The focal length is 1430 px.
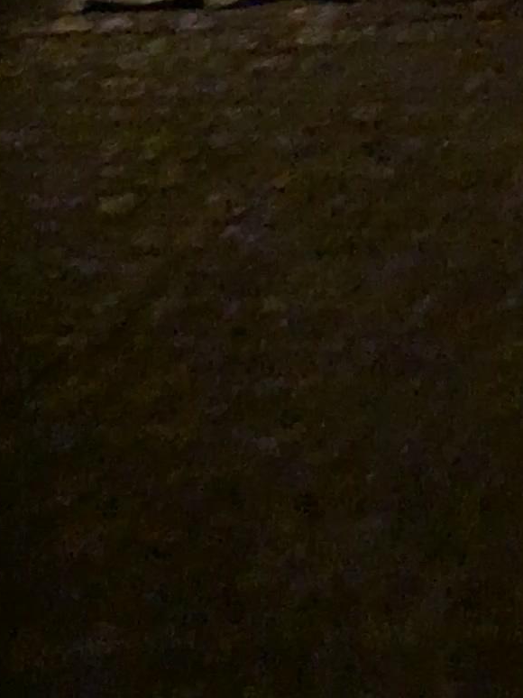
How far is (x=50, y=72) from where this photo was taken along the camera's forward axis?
6.92ft

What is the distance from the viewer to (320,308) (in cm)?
175

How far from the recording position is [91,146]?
197cm

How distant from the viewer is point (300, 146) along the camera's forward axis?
77.6 inches

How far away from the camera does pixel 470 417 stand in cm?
163

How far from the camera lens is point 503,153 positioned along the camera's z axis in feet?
6.40

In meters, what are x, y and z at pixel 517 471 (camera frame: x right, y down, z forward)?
(0.28, 0.13, 1.57)

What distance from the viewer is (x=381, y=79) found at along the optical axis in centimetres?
208

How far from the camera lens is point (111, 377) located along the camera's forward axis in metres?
1.67

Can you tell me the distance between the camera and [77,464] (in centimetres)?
158
